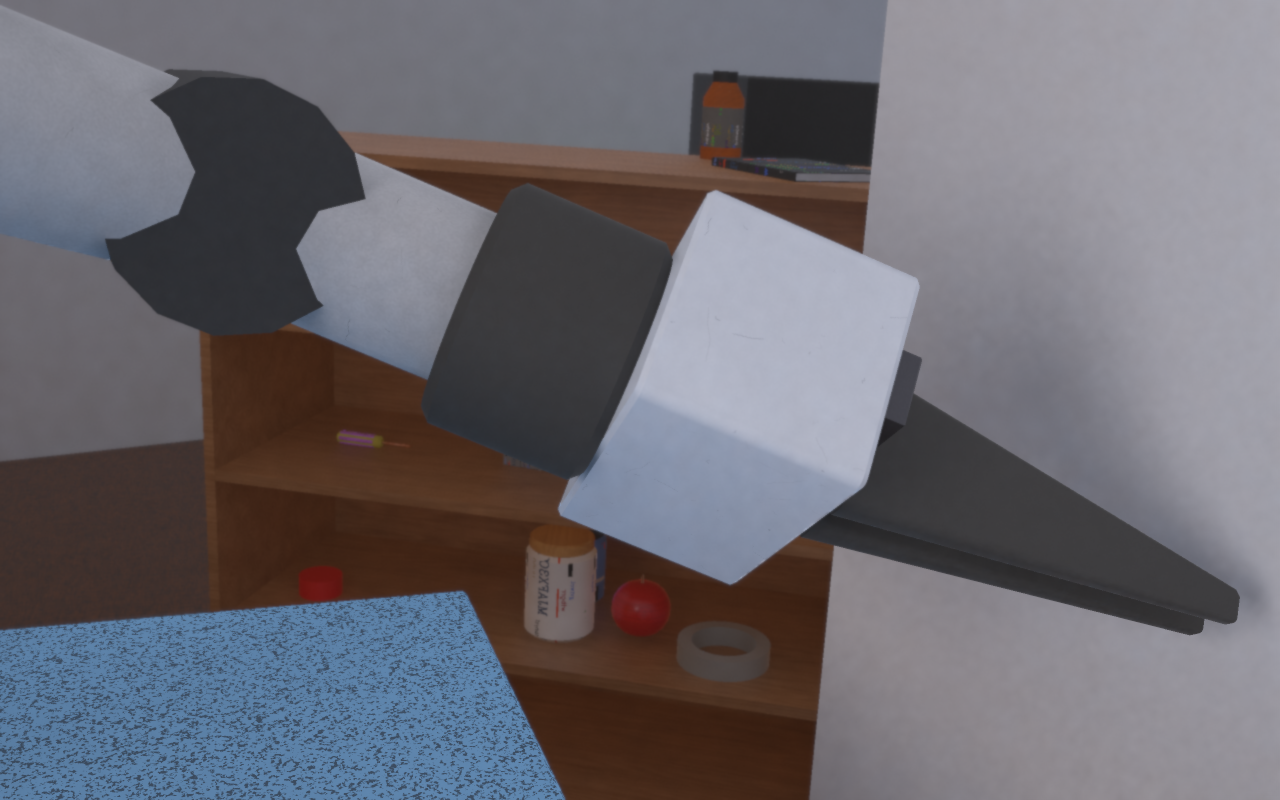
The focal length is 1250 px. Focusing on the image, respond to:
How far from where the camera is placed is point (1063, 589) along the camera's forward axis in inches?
13.81

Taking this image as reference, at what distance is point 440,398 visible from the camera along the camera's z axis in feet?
1.021

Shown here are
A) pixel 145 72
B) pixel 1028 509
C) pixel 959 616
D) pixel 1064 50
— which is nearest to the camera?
pixel 145 72

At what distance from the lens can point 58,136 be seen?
0.262 metres

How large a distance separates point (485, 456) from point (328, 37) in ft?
7.130

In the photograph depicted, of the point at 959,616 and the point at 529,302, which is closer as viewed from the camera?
the point at 529,302

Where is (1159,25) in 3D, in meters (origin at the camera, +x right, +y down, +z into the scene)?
(0.164, -0.118, 0.396)

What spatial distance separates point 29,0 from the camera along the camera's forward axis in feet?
9.710

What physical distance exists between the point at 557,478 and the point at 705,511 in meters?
1.167

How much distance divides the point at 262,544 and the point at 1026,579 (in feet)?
4.500

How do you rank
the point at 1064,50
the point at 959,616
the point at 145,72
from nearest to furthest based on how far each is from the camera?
the point at 145,72 → the point at 1064,50 → the point at 959,616

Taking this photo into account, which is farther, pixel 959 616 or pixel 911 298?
pixel 959 616

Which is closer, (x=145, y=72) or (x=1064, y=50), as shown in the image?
(x=145, y=72)

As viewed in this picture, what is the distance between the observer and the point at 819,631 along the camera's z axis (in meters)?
1.553

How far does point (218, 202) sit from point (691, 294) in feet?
0.372

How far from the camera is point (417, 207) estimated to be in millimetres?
314

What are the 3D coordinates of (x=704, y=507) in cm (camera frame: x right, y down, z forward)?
(1.7, 2.8, 32.6)

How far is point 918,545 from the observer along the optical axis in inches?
13.58

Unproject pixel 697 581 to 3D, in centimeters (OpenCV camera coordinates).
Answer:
(7.7, 24.4, 168.4)

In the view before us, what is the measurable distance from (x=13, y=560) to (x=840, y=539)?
2630 mm

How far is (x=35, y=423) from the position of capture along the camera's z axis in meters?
3.197

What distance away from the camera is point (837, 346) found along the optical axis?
0.296 meters

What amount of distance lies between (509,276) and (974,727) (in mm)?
312
